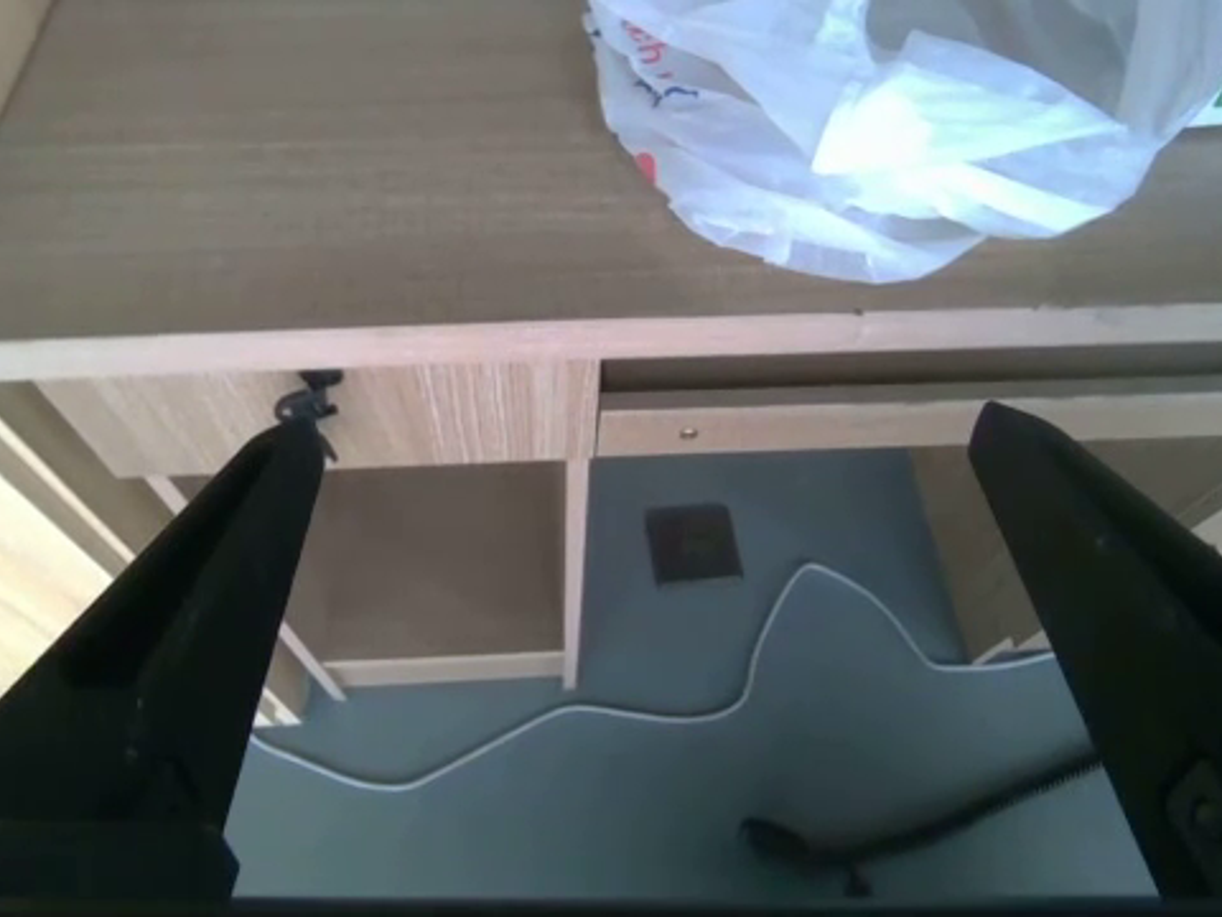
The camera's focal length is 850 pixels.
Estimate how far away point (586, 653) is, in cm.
101.6
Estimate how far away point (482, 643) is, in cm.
91.3
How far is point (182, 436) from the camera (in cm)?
45.4
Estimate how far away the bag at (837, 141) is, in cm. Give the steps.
True size ≈ 23.3 cm
Endpoints: (622, 141), (1167, 141)
Size in pixels = 1167 - 622 = 545 px
Depth = focal length * true size / size in pixels = 850 * 23.3 / 545 = 36.3 cm
